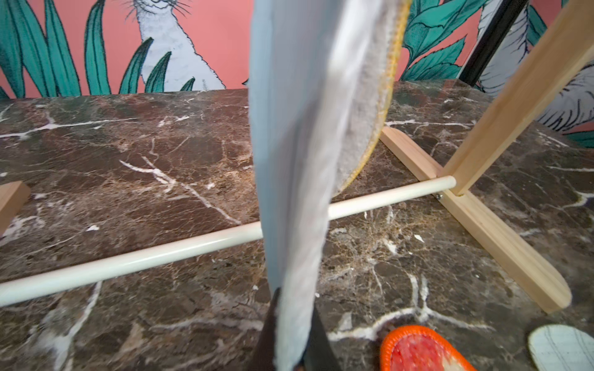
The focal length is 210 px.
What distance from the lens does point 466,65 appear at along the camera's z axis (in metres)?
0.514

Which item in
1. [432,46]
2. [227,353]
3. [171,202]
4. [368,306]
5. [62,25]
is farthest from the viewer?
[432,46]

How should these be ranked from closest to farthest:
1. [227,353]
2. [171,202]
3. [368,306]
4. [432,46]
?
1. [227,353]
2. [368,306]
3. [171,202]
4. [432,46]

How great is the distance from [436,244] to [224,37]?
41.5 centimetres

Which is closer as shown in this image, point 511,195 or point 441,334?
point 441,334

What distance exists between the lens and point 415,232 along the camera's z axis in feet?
0.647

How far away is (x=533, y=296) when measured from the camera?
0.161 metres

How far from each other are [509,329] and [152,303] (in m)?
0.251

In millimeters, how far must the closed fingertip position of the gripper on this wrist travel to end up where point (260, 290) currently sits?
69

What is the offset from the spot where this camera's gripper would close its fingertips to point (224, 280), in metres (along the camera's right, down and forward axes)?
(-0.051, 0.021, 0.062)

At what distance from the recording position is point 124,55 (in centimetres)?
33.9

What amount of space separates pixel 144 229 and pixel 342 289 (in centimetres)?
17.3

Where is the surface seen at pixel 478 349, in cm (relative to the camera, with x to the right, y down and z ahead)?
(12.4, 10.5, 13.8)

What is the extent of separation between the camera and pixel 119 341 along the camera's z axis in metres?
0.129

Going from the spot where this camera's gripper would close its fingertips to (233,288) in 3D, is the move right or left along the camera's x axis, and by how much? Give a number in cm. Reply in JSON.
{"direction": "left", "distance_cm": 4.3}

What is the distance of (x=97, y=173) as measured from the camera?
222 mm

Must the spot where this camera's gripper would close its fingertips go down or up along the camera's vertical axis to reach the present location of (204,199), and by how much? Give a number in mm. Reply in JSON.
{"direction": "up", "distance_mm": 32}

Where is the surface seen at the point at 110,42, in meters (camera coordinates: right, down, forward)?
(-0.283, -0.201, 0.325)

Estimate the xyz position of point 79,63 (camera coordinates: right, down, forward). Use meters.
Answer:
(-0.337, -0.173, 0.330)

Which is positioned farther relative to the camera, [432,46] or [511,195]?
[432,46]

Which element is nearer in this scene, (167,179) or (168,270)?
(168,270)

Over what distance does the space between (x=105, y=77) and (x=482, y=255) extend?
560 millimetres

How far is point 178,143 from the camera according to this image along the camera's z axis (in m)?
0.263

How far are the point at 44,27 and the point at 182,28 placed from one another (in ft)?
0.598

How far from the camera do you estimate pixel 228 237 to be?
0.519 feet

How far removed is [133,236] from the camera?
0.177 m

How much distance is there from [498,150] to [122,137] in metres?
0.402
